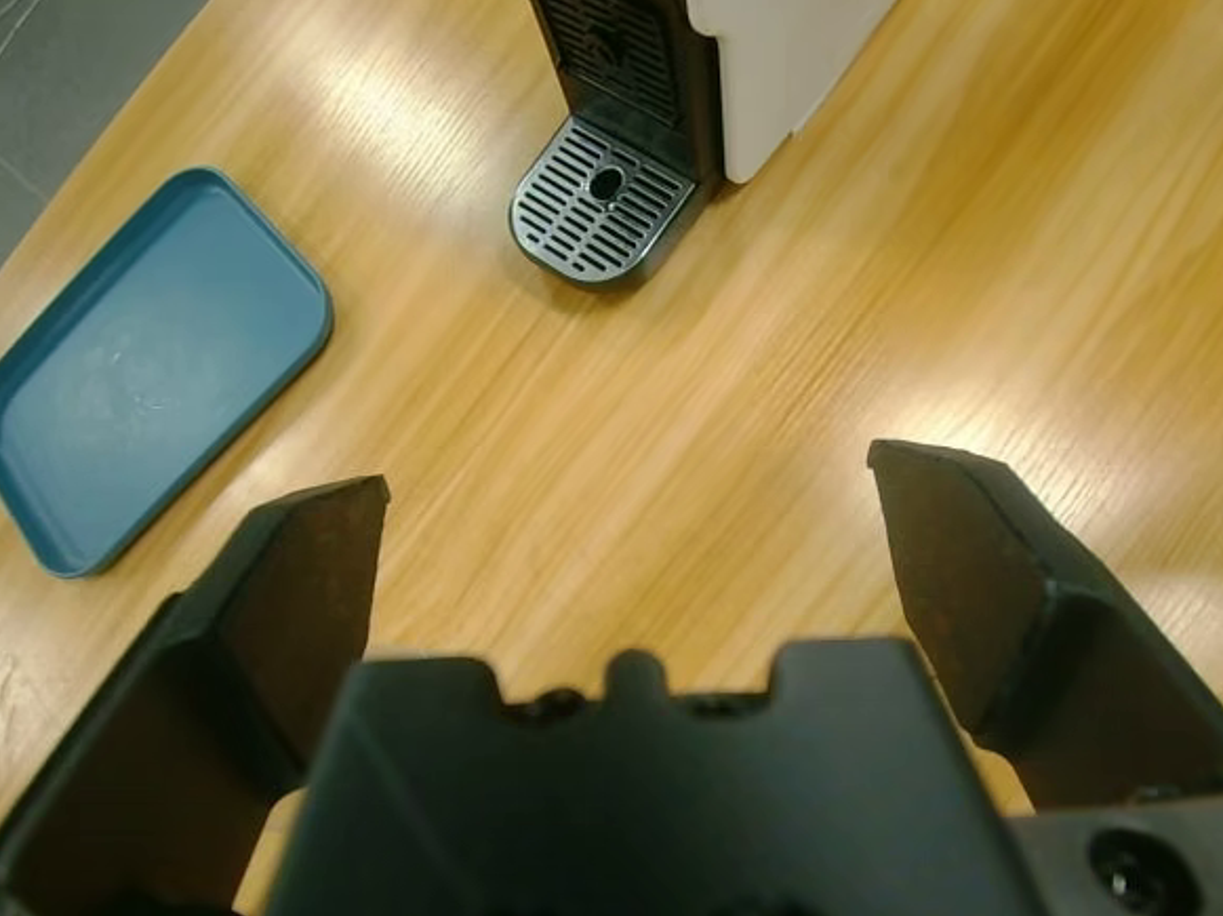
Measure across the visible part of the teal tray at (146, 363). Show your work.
Physical size ≈ 23.7 cm
Opposite edges: (7, 506), (276, 233)
Size in pixels = √((276 - 7)² + (506 - 233)²) = 383 px
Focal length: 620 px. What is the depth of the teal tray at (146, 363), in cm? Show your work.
Depth = focal length · physical size / size in pixels = 620 · 23.7 / 383 = 38.4 cm
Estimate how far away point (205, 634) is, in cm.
7.3
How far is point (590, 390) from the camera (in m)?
0.33
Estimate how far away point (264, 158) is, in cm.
39.5
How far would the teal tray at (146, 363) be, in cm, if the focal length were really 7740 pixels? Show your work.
Depth = focal length · physical size / size in pixels = 7740 · 23.7 / 383 = 479.0 cm
